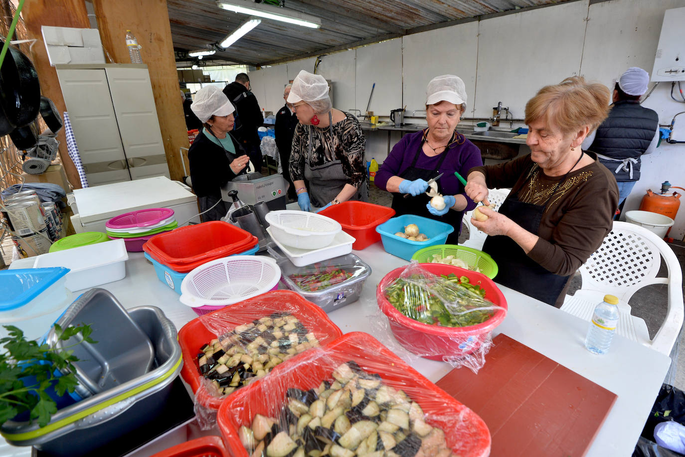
farther object (the checkered cloth | the blue plastic crate located at 178,276): The checkered cloth
max dimension of the white plastic colander located at 229,280: 12 inches
distant one of the clear plastic container located at 327,280, the red plastic tub located at 244,316: The clear plastic container
